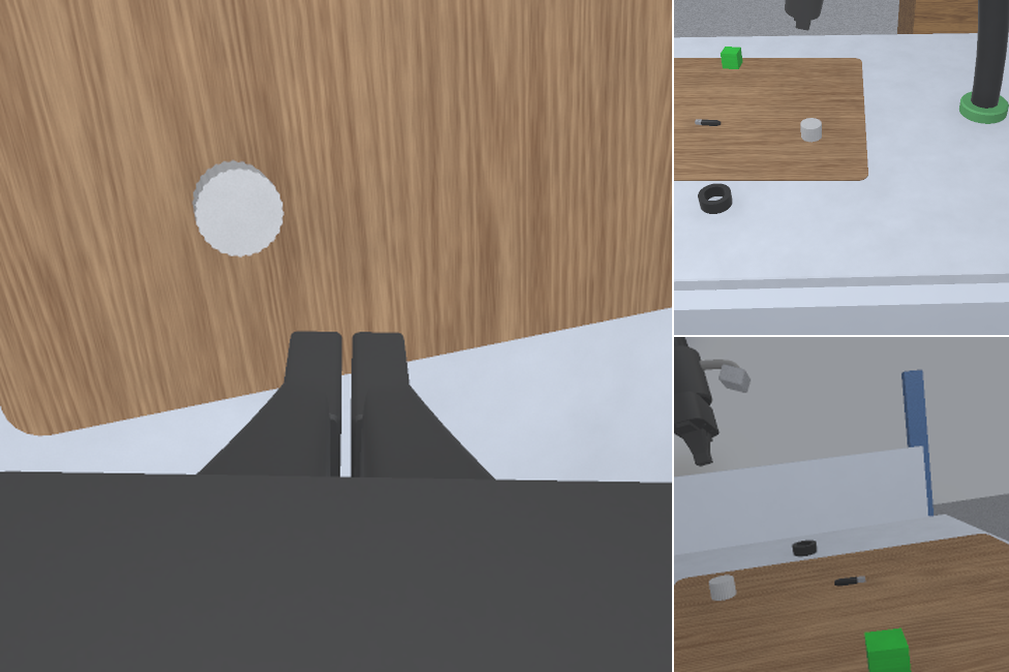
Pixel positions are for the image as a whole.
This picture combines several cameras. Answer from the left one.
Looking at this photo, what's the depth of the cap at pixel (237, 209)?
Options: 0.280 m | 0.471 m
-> 0.280 m
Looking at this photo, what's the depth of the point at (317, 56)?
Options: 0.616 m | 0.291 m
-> 0.291 m
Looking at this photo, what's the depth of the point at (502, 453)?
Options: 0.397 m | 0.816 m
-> 0.397 m
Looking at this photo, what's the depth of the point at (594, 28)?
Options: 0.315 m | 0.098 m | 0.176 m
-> 0.315 m
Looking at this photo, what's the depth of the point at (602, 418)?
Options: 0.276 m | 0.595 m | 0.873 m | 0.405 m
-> 0.405 m
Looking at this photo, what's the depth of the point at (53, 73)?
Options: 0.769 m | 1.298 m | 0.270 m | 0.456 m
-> 0.270 m
